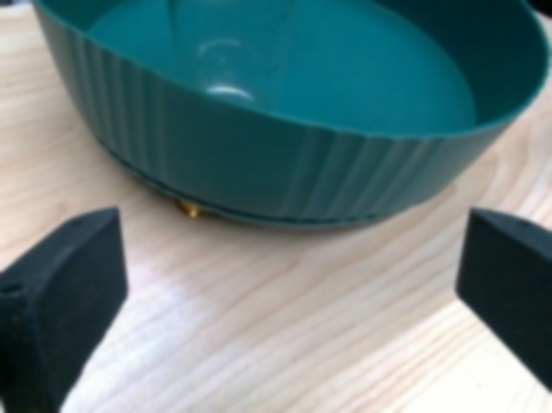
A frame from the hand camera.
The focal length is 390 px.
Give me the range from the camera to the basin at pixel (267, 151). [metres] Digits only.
0.149
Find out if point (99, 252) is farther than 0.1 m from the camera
No
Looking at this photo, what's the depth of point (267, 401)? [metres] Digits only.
0.166
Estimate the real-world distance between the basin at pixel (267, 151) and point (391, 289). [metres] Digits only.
0.109
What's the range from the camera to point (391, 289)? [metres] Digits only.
0.209
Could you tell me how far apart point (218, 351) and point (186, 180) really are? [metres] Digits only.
0.079
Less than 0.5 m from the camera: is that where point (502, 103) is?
Yes
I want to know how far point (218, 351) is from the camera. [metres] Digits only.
0.175
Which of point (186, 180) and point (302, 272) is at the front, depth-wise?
point (186, 180)
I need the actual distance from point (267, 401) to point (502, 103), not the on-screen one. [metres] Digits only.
0.208
